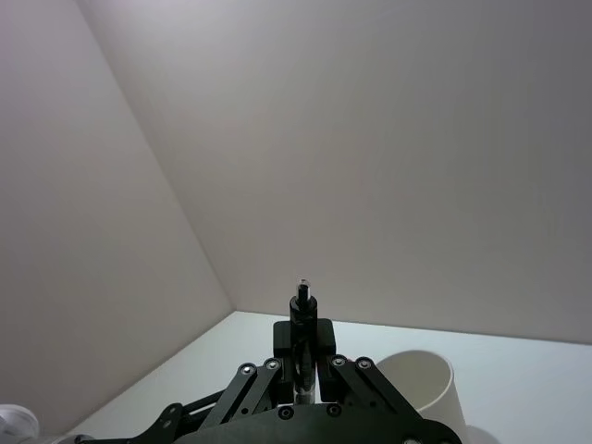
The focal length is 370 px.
In terms of distance to the camera, which is greater: point <466, 420> or point <180, 261>?
point <180, 261>
Please compute the straight-line distance between point <33, 251> and point <180, 261>. (in cm) Leave out the unit.
32
ok so point <33, 251> and point <556, 341>, which one is further away from the camera in this shot
point <33, 251>
How far off is point <367, 398> from whoever took this picture (cm)? Leave out the unit.
13
